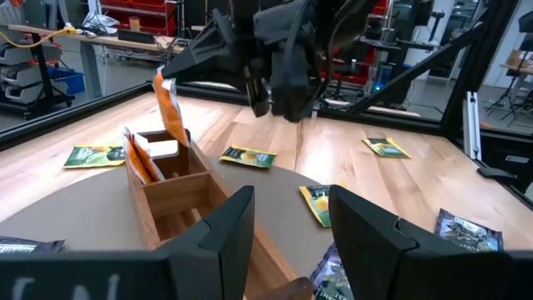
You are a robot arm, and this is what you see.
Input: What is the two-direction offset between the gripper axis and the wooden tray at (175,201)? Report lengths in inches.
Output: Go 4.0 in left and 3.1 in down.
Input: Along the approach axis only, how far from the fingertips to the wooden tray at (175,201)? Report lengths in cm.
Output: 13.3 cm from the fingertips.
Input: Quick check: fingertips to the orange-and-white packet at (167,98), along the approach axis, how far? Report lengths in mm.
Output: The orange-and-white packet at (167,98): 161 mm.
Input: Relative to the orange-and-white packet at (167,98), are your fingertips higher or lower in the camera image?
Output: The fingertips are lower in the camera image.
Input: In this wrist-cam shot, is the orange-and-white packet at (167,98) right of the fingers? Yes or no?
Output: no
